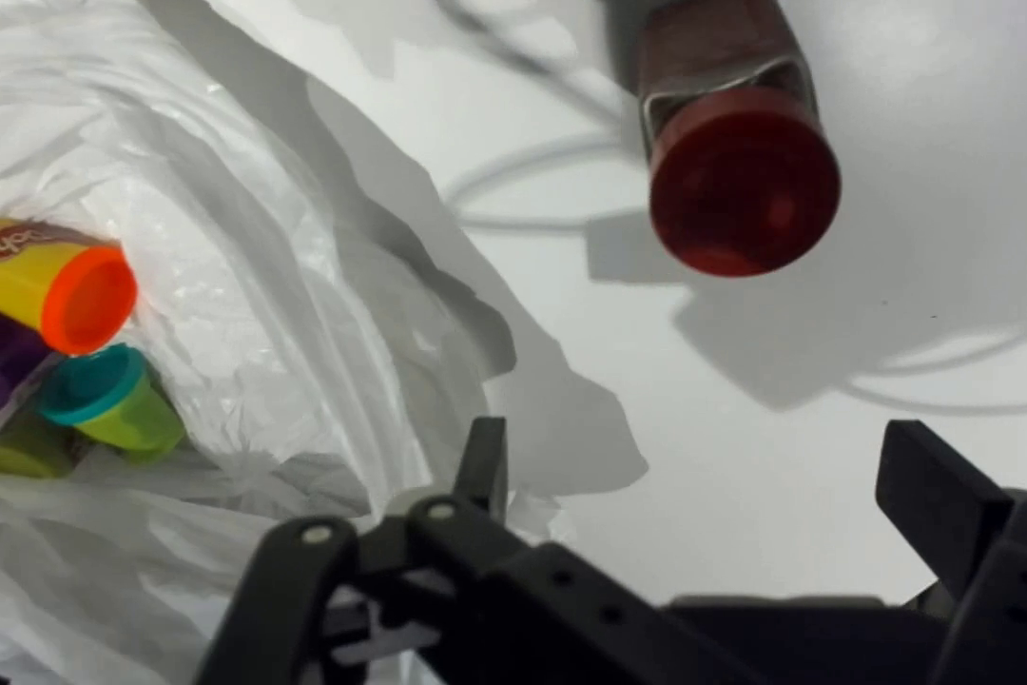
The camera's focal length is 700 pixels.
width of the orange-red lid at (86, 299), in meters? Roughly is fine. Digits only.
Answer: 0.05
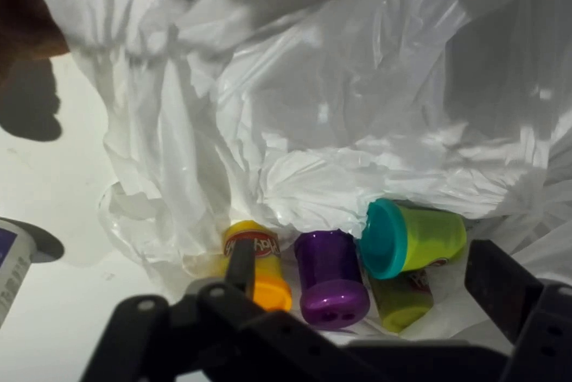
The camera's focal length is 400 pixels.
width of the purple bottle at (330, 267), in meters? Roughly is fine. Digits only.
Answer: 0.04
